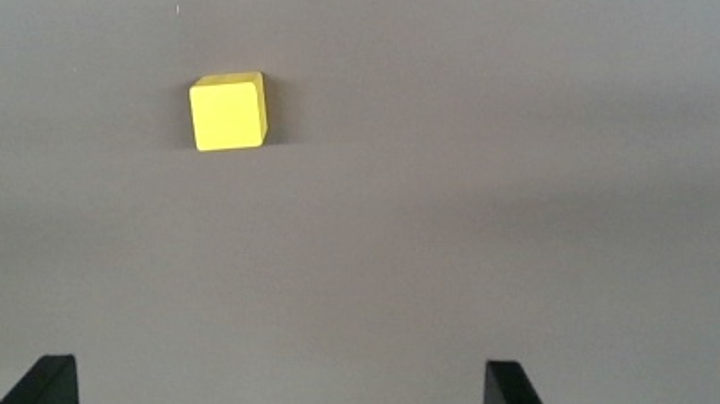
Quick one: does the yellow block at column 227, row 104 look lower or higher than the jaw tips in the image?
Higher.

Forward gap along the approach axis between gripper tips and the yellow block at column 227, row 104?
351 millimetres.

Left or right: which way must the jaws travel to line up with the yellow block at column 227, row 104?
Left.

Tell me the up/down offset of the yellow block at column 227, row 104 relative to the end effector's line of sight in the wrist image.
Up by 35 millimetres.

